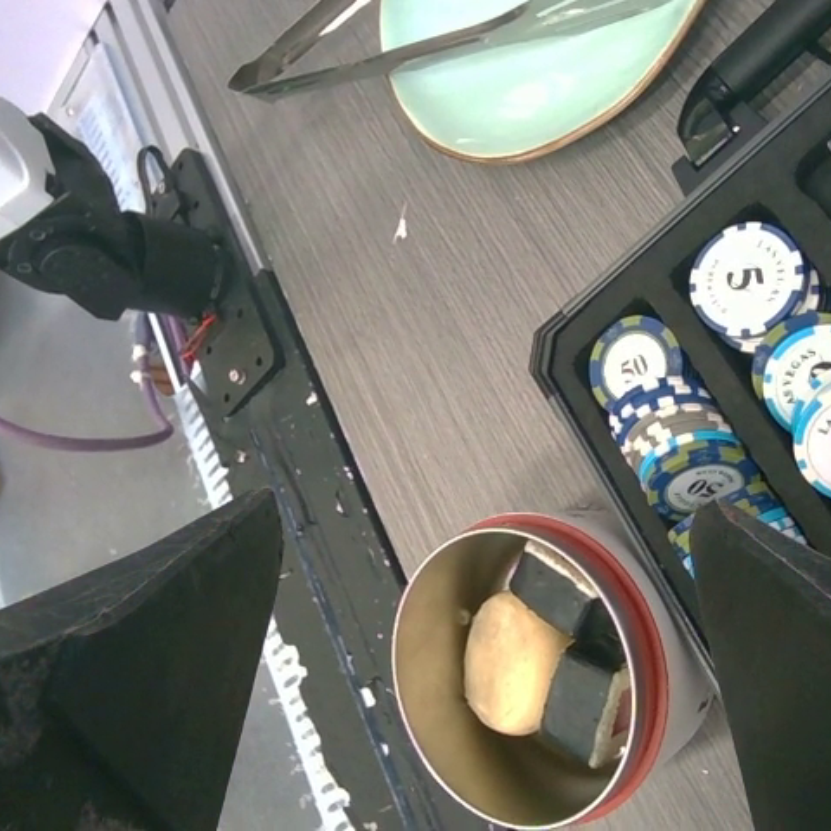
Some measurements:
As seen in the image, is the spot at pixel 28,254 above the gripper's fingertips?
Yes

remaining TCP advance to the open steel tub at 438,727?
Roughly 0.020 meters

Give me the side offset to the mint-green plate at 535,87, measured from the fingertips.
0.022 meters to the right

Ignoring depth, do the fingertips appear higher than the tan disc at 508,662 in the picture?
Yes

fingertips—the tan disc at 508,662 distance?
Roughly 0.171 meters

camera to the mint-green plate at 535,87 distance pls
Roughly 0.359 meters

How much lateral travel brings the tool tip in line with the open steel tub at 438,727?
0.021 meters to the left

